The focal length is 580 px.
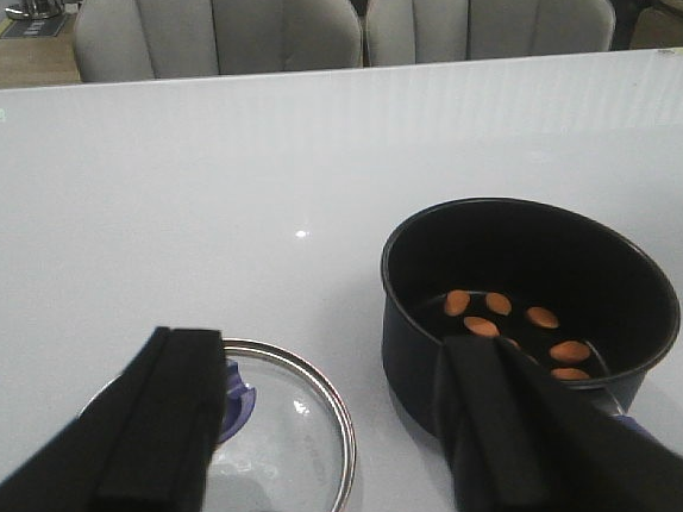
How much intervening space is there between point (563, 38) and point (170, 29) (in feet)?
2.39

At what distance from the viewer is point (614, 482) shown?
0.07 m

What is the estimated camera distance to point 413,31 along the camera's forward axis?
110.5 centimetres

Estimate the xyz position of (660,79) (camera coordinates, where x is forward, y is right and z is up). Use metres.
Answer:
(0.853, 0.464, 0.257)

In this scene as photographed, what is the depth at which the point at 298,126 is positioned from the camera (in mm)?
708

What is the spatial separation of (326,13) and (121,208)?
24.13 inches

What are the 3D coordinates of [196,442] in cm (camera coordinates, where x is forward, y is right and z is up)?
(8.5, -2.1, -2.7)

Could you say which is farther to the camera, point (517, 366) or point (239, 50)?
point (239, 50)

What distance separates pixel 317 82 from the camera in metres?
0.82

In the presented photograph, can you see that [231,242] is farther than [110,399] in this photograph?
Yes

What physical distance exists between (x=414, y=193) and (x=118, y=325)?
0.31 m

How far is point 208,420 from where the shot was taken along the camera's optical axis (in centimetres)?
9.4

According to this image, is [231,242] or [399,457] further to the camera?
[231,242]

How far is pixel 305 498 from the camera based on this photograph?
13.22 inches

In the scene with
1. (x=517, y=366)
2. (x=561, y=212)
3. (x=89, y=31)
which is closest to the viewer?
(x=517, y=366)

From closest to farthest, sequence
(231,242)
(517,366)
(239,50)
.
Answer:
(517,366) → (231,242) → (239,50)

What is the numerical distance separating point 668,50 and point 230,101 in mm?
719

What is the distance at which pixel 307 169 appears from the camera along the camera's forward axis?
626 mm

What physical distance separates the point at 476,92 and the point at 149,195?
18.51 inches

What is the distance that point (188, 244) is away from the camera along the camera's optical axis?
1.696 ft

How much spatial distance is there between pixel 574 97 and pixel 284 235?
1.618 feet

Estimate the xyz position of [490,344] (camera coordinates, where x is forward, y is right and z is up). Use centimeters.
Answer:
(10.5, 2.6, -1.6)

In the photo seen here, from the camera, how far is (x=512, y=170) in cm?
63.4
